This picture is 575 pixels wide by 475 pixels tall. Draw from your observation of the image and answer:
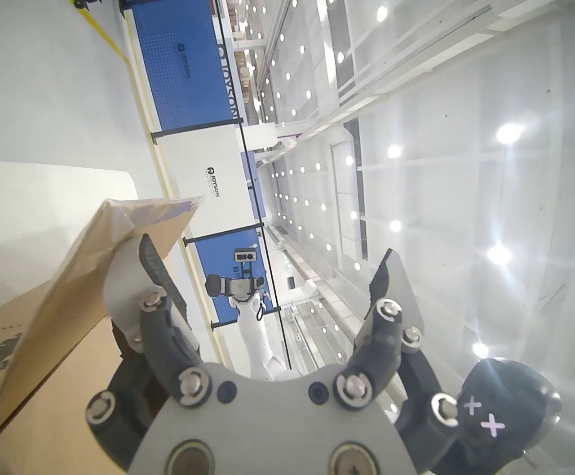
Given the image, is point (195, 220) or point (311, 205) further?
point (311, 205)

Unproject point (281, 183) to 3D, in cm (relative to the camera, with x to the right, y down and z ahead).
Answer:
(25.1, -209.0, 781.2)

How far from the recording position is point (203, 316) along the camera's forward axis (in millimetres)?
3262

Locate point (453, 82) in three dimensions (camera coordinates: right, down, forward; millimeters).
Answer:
(3188, -2817, 3530)

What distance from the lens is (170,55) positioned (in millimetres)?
2342

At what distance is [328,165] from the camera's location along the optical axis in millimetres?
6424

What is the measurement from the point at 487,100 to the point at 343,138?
9.658 ft

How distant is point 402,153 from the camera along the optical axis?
443.4 centimetres

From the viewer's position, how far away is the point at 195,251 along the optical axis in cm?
314.2

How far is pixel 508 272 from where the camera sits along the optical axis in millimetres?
3501

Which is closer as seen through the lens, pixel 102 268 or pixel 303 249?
pixel 102 268

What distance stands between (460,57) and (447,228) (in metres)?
3.10

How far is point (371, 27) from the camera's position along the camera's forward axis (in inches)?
145.20

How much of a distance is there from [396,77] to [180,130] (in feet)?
12.50

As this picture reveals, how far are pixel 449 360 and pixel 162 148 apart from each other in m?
6.78

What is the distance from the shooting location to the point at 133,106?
86.78 inches

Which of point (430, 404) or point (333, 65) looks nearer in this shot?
point (430, 404)

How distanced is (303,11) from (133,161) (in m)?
5.63

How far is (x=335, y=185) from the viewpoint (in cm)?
628.9

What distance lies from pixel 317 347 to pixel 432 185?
5647 millimetres

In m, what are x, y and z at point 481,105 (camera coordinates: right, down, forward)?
(3.639, -2.379, 3.453)

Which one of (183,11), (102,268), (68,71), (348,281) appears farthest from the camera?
(348,281)

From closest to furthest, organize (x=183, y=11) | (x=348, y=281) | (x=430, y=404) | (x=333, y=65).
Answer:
1. (x=430, y=404)
2. (x=183, y=11)
3. (x=333, y=65)
4. (x=348, y=281)
